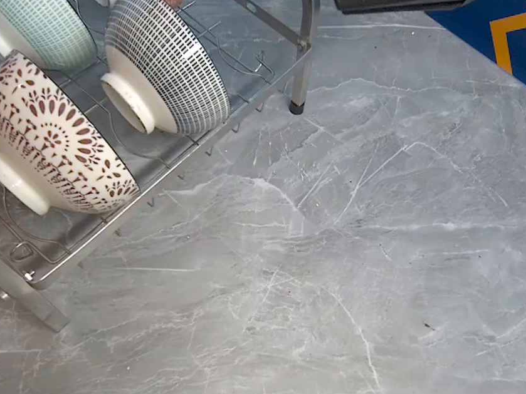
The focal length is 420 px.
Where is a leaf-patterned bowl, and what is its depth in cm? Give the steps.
Pixel: (51, 157)
Opposite edges: (7, 187), (82, 115)
Size in pixels = √((82 - 7)² + (187 - 115)²) = 104 px
Physical size ≈ 6.4 cm
Distance = focal length × physical size / size in pixels = 420 × 6.4 / 104 = 25.8 cm
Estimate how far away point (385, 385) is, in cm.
35.1
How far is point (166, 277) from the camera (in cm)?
35.8
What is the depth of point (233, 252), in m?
0.379
